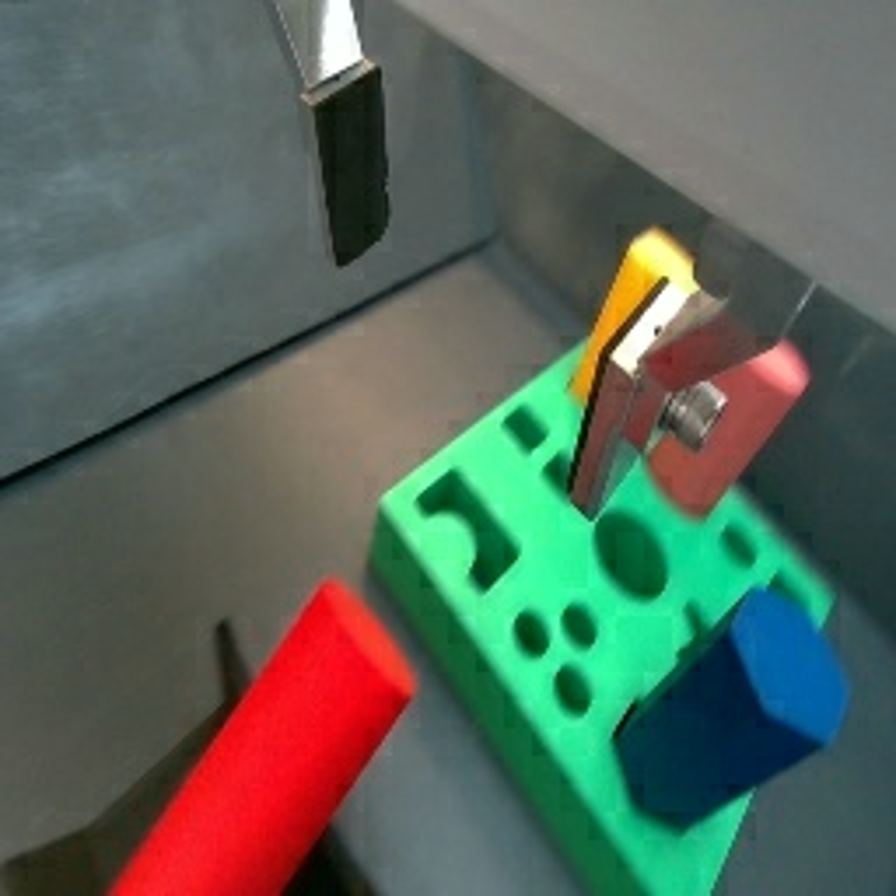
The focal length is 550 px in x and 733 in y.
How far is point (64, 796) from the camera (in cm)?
26.4
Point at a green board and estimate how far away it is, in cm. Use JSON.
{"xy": [547, 621], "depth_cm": 31.8}
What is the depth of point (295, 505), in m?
0.38
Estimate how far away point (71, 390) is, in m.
0.35
